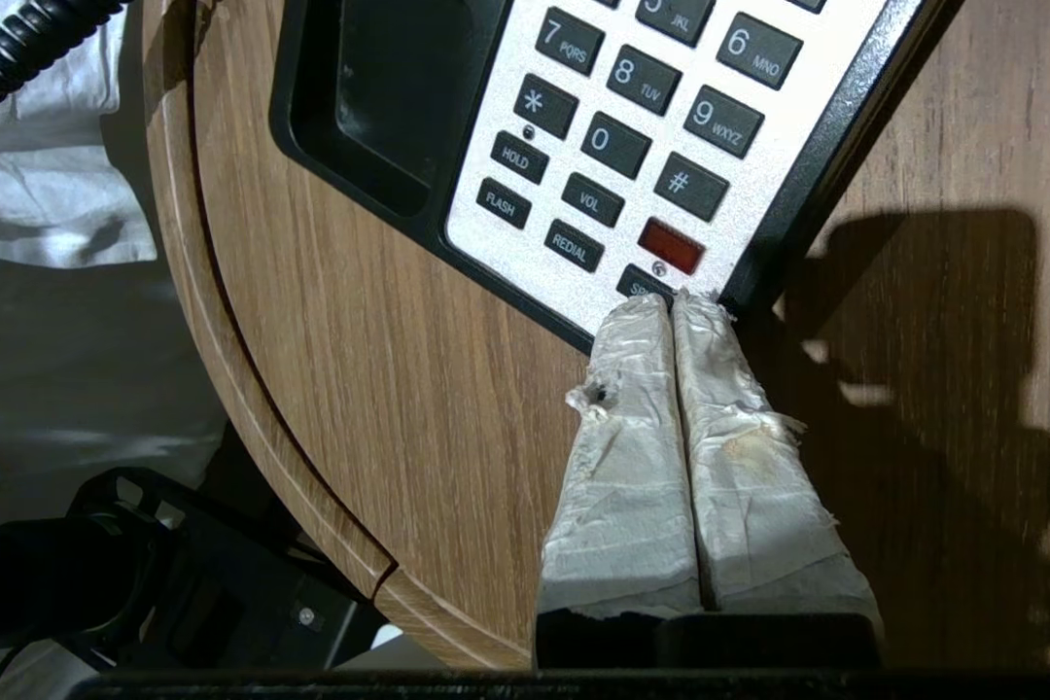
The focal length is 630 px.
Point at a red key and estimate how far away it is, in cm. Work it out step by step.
Pixel: (670, 244)
Edge pixels: (642, 230), (699, 262)
Size in the image = √((699 − 642)² + (262 − 230)²) = 65 px
Real size ≈ 1.5 cm
Depth = focal length × real size / size in the image = 630 × 1.5 / 65 = 14.5 cm
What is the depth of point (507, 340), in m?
0.204
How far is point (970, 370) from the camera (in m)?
0.155
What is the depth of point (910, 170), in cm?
15.1
